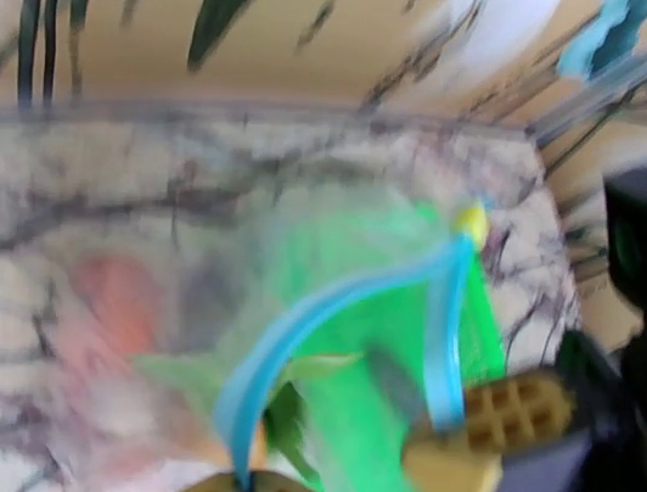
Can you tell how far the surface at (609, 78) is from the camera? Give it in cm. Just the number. 70
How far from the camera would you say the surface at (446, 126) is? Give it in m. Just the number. 0.71
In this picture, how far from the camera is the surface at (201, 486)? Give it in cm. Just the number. 8
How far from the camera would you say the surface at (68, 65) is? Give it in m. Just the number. 0.41
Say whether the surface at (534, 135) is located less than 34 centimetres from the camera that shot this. No
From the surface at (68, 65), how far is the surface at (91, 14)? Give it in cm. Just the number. 7
